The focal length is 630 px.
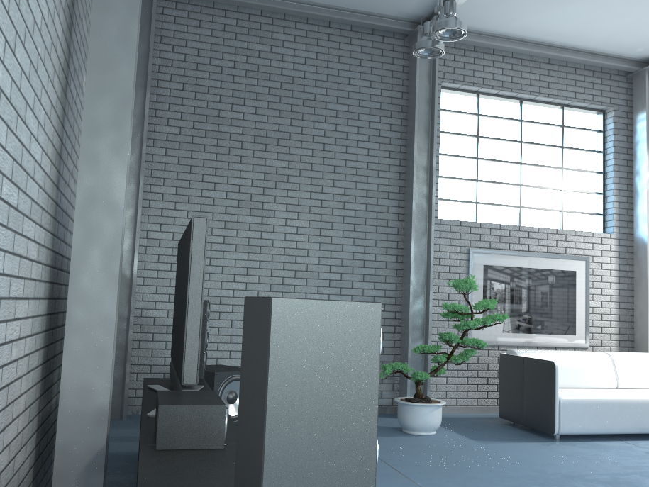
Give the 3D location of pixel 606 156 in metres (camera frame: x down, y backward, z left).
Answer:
(-1.02, -7.39, -3.31)

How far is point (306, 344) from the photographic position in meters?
1.20

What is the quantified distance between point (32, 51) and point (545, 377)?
15.4ft

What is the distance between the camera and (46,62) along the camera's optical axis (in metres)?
2.37

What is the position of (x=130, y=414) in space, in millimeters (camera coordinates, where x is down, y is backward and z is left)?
(1527, -5614, 1730)

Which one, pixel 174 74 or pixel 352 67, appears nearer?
pixel 174 74

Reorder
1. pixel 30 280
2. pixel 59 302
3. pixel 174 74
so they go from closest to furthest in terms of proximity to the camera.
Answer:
1. pixel 30 280
2. pixel 59 302
3. pixel 174 74

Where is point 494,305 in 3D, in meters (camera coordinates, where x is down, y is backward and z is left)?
(0.52, -5.23, -1.41)

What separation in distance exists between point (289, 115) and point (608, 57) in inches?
148

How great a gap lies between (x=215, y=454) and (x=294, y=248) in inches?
158

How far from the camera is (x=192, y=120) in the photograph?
6.00 metres

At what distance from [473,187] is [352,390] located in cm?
602

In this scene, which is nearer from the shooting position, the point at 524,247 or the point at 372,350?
the point at 372,350

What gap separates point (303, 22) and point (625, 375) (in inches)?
186

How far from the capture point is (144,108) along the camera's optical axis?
5.68 m

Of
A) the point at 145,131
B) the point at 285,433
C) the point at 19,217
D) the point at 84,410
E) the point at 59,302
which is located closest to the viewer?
the point at 285,433

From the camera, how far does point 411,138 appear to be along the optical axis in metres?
6.37

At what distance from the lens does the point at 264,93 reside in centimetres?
621

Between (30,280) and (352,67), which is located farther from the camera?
(352,67)

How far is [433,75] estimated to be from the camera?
645 centimetres

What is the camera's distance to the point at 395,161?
21.4 ft

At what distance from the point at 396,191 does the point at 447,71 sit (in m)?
1.47

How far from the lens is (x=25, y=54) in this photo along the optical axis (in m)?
2.01
